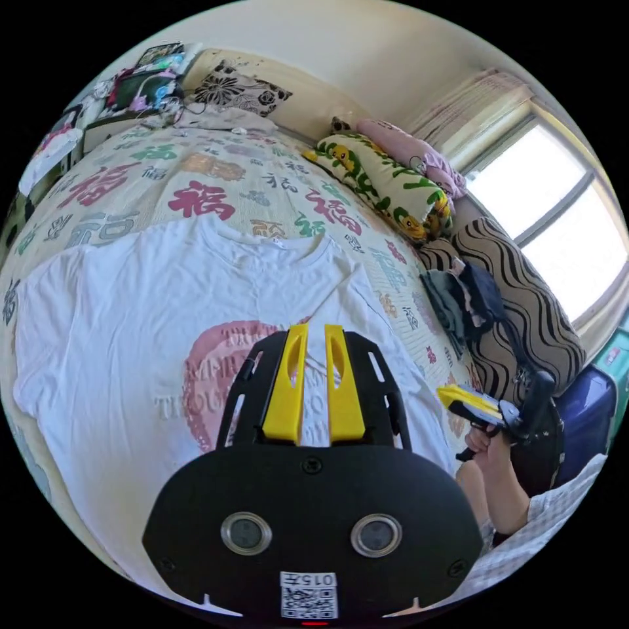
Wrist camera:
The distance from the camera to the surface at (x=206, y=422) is 14.7 centimetres.
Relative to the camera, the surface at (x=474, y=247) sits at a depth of 76.0 centimetres.
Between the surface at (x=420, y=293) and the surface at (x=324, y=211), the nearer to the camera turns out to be the surface at (x=324, y=211).
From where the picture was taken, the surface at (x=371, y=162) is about 77.3 centimetres away.
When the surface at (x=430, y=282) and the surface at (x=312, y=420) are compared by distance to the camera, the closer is the surface at (x=312, y=420).
